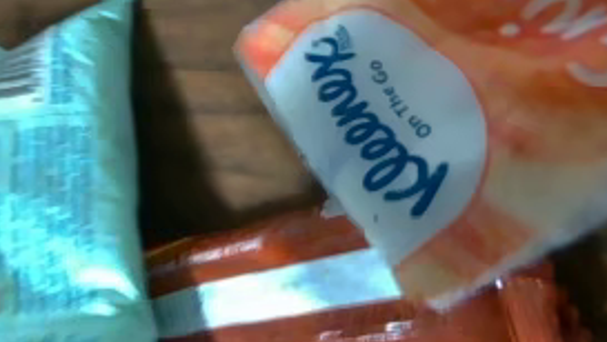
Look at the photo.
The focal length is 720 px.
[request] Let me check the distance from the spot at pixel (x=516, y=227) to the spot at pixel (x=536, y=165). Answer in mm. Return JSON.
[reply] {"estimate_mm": 8}
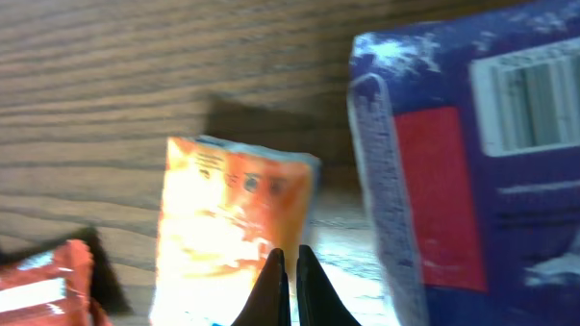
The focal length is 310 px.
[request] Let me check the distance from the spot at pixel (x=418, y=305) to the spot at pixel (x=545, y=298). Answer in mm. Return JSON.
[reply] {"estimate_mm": 24}
